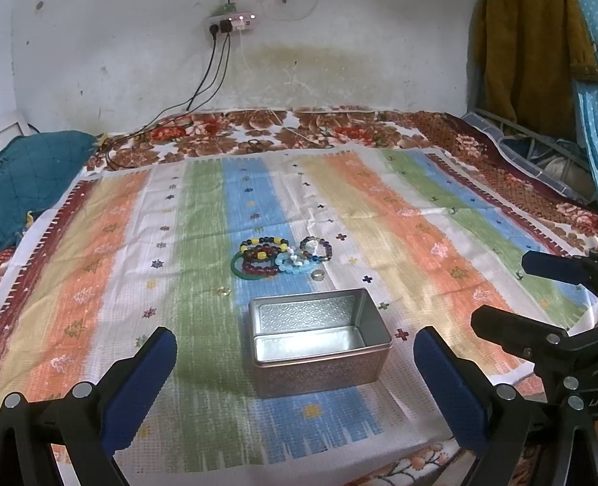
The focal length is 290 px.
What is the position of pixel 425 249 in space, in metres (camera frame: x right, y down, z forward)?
(0.243, 0.011, 0.523)

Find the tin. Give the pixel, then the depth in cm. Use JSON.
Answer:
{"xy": [318, 340], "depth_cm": 35.3}

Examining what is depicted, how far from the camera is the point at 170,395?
0.877 feet

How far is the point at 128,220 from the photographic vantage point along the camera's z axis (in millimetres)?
563

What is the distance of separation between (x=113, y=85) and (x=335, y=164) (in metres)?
0.91

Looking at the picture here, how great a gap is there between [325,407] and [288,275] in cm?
22.6

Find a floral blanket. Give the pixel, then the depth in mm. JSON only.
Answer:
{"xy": [337, 125], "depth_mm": 1041}

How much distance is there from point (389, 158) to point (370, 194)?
0.27 m

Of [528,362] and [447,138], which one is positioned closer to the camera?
[528,362]

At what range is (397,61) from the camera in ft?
3.45

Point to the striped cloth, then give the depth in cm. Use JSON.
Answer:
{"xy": [432, 240], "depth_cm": 54.8}

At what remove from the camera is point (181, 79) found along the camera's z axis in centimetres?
91.6

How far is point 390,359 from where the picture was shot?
32.3 centimetres

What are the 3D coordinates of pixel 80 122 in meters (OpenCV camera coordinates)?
(-0.890, -0.500, 0.873)

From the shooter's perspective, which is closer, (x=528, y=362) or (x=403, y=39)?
(x=528, y=362)

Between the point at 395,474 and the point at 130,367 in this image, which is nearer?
the point at 130,367

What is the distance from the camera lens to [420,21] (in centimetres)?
93.7

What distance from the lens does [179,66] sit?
884 mm

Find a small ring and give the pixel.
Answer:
(318, 274)

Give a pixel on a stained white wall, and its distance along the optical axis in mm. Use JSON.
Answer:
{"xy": [124, 31], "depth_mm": 729}

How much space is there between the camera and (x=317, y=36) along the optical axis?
932mm

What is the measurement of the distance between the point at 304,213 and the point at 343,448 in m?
0.45

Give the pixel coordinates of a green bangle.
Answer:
[234, 259]
